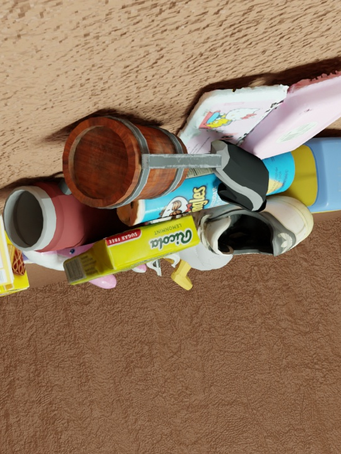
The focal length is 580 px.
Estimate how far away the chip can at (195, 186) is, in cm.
71.7
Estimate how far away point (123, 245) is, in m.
0.723
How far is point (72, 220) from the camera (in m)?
0.693
